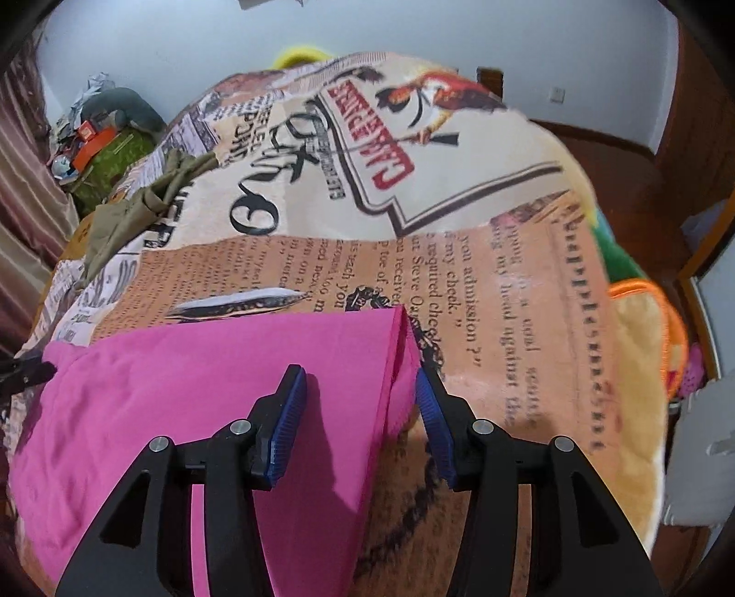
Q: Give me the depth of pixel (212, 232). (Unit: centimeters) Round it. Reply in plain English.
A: About 23 cm.
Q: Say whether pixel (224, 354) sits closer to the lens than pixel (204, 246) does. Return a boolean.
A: true
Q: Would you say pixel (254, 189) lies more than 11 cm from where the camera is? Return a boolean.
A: true
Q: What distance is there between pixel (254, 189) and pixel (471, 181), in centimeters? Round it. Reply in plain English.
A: It's about 19 cm.
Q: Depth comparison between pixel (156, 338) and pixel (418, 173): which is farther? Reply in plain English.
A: Pixel (418, 173) is further away.
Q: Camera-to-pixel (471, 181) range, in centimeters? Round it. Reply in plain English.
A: Looks like 19 cm.
